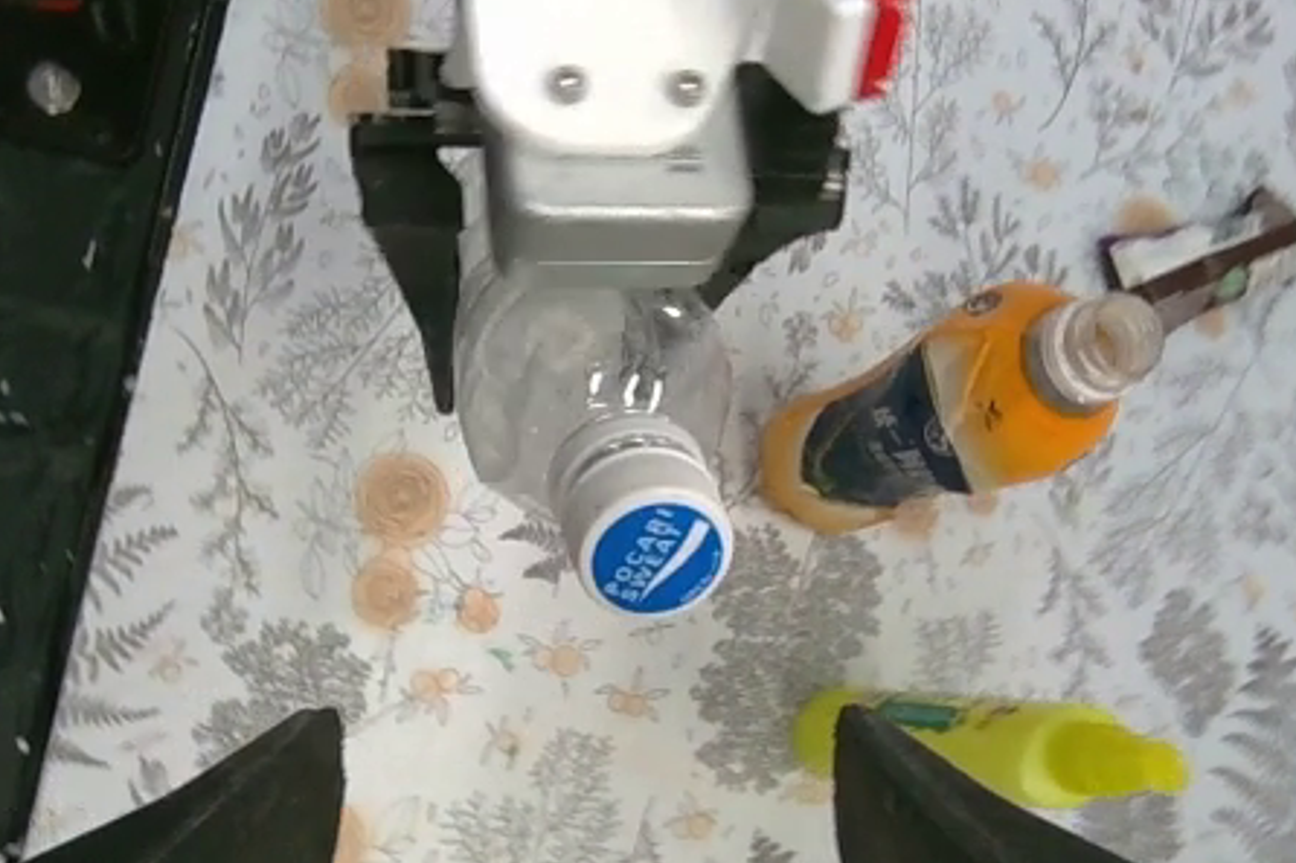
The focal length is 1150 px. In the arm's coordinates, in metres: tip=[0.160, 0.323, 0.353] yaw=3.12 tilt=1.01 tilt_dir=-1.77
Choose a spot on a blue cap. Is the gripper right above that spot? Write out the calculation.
Blue cap: at (655, 541)
Where the gripper would land: (379, 722)
Error right in the image ≈ 0.026 m
Error up in the image ≈ 0.034 m
Image right, in the arm's axes = (cos(yaw), sin(yaw)) = (cos(3.12), sin(3.12)) = (-1.000, 0.022)
Image up, in the arm's axes = (-sin(yaw), cos(yaw)) = (-0.022, -1.000)
Move = error right × image right + error up × image up = 0.026 × (-1.000, 0.022) + 0.034 × (-0.022, -1.000) = (-0.027, -0.033) m
New position = tip + move = (0.160, 0.323) + (-0.027, -0.033) = (0.133, 0.290) m
Distance to move = √((-0.027)² + (-0.033)²) = 0.043 m
Lined up (within 0.02 m)? 0.043 ≥ 0.02, so no
